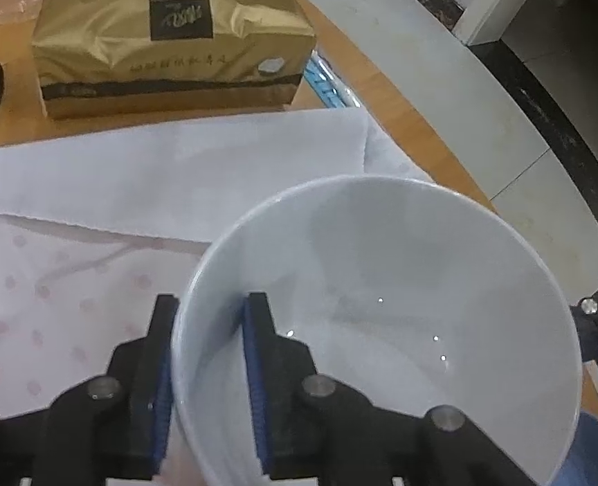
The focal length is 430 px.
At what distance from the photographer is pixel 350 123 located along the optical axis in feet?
0.860

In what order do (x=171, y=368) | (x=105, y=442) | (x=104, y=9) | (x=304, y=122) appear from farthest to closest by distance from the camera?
(x=304, y=122), (x=104, y=9), (x=171, y=368), (x=105, y=442)

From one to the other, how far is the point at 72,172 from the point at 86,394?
0.504ft

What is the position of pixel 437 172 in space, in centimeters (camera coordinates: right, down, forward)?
(10.1, -4.8, 29.2)

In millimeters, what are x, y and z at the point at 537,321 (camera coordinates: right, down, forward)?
(82, 28, 126)

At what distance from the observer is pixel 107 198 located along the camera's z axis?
195mm

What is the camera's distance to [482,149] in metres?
1.064

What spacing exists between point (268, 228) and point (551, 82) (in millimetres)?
1797

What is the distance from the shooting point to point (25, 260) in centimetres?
17.3

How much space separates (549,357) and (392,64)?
1122 mm

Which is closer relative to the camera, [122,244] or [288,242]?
[288,242]

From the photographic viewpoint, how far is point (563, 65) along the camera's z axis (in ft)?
5.163

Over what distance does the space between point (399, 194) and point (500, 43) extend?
1.655 m

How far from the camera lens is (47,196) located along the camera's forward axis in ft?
0.596

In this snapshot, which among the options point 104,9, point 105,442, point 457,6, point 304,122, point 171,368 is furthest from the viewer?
point 457,6

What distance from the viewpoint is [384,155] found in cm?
26.7

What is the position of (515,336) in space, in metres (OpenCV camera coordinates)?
(0.077, 0.034, 0.133)

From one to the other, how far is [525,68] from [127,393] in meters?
1.747

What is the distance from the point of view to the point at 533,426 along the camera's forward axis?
10.8 centimetres

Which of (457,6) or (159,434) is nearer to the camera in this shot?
(159,434)

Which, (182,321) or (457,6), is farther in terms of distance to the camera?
(457,6)

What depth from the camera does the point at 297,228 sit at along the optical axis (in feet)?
0.439

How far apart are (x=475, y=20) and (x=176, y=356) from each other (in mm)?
1485
